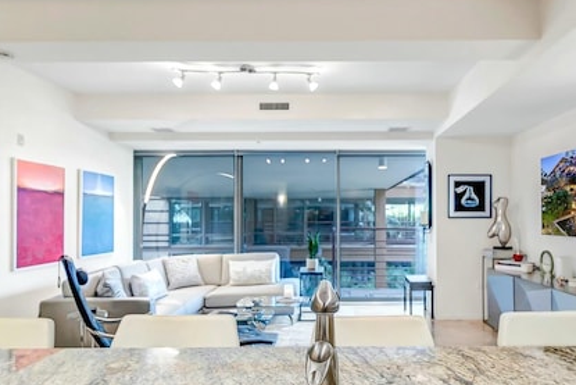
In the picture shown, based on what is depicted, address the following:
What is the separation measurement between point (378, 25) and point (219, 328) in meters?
2.02

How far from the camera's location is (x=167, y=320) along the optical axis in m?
1.73

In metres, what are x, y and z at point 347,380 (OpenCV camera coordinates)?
(0.16, 0.50, 1.11)

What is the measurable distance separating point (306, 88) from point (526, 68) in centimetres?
237

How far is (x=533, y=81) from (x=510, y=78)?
17 cm

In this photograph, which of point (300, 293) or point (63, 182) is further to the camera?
point (300, 293)

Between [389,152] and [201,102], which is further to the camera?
[389,152]

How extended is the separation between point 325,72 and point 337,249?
10.2 ft

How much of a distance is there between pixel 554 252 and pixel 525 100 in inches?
65.0

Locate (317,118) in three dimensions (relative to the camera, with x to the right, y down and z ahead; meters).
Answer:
(0.34, -0.81, 4.90)

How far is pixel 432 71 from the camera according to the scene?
157 inches

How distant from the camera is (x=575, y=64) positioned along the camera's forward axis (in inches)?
104

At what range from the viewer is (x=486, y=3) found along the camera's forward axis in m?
2.61

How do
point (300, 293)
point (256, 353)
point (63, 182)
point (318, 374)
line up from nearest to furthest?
point (318, 374), point (256, 353), point (63, 182), point (300, 293)

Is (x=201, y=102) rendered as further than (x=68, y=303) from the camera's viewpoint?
Yes

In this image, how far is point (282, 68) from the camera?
411cm

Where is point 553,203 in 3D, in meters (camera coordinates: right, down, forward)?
(2.62, 0.11, 4.04)

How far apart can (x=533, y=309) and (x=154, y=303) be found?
3656 mm

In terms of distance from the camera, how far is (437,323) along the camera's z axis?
501 cm

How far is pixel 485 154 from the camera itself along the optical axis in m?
5.23

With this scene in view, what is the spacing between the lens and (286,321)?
172 inches

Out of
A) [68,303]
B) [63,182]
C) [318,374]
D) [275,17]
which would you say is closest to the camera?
[318,374]

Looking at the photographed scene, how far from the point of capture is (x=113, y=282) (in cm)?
450
